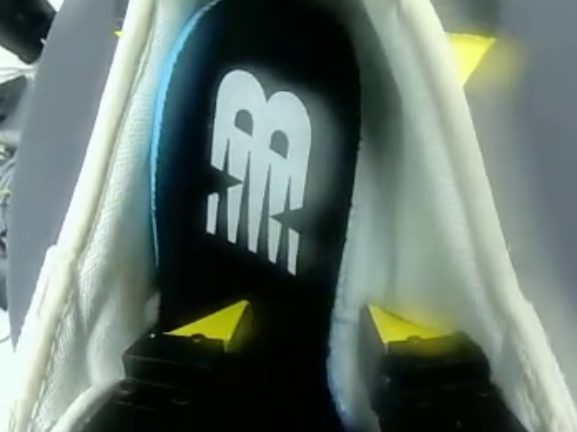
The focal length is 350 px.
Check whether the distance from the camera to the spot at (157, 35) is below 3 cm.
No.
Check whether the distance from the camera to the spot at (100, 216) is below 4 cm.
No.
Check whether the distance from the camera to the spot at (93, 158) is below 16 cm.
Yes.
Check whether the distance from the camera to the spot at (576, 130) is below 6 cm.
No.
